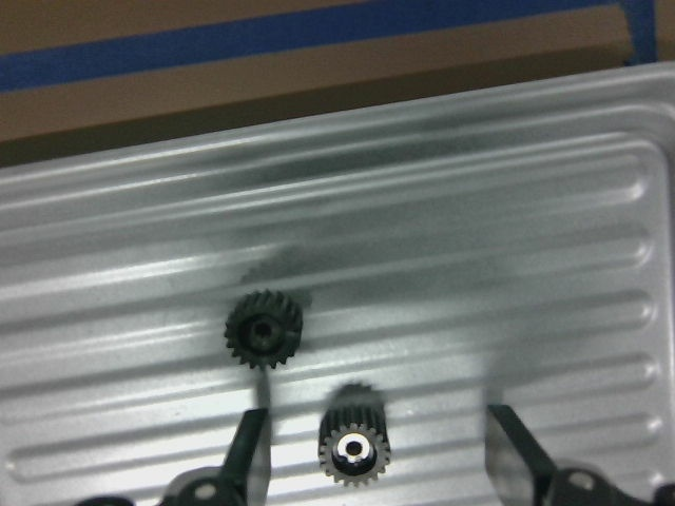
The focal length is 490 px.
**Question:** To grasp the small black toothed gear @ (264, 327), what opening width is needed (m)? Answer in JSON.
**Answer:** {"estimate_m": 0.021}

